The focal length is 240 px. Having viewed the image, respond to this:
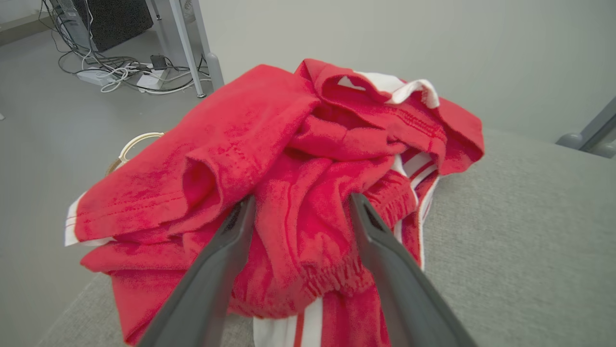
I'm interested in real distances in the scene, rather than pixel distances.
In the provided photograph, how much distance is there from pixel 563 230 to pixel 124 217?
0.307 meters

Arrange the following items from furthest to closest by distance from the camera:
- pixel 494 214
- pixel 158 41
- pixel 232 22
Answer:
pixel 158 41, pixel 232 22, pixel 494 214

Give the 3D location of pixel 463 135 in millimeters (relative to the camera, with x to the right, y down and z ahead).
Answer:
(105, -33, 158)

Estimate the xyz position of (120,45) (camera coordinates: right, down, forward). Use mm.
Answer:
(-1216, -890, 1448)

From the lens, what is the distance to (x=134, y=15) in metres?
1.452

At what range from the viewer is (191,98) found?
1.076 meters

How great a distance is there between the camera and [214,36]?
0.678 m

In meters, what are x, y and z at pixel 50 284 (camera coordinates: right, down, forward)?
(-0.642, 0.251, 0.542)

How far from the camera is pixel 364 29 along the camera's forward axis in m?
0.527

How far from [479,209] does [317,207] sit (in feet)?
0.532

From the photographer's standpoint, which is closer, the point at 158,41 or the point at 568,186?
the point at 568,186

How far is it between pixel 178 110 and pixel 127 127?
0.692 feet

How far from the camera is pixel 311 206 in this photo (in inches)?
3.92

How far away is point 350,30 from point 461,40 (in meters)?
0.235

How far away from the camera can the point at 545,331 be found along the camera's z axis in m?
0.127

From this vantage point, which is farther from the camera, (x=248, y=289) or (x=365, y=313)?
(x=365, y=313)

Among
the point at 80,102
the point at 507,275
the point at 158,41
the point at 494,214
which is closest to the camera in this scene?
the point at 507,275

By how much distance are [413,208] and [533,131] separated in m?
0.623

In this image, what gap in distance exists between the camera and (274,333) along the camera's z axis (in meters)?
0.121

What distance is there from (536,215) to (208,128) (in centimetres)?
25.0

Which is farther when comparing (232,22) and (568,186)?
(232,22)

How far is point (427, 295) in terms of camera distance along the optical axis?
0.199 feet

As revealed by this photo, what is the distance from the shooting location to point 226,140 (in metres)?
0.097
